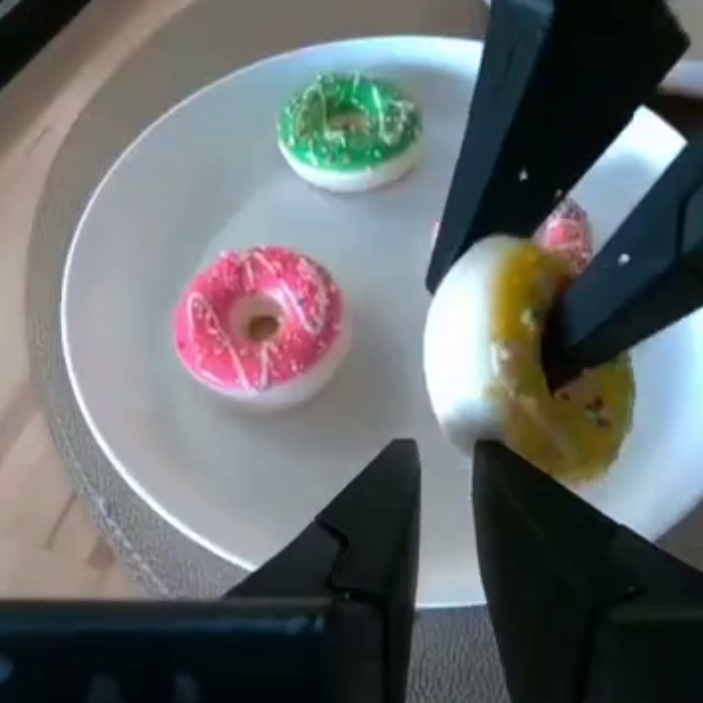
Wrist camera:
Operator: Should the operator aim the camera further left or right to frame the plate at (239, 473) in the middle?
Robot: left
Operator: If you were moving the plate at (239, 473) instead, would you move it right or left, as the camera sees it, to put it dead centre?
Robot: right
